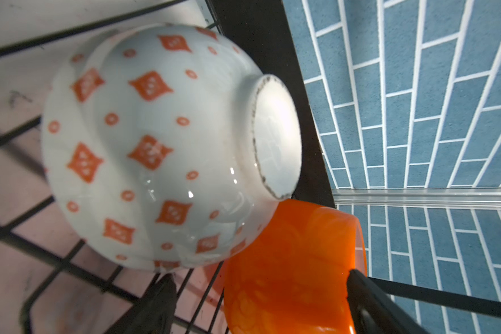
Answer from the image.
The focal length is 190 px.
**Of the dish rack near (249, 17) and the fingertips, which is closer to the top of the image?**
the dish rack near (249, 17)

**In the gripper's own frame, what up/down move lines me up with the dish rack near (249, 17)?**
11 centimetres up

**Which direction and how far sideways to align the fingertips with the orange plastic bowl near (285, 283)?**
2 centimetres to the right

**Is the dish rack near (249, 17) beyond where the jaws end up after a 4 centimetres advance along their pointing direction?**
yes

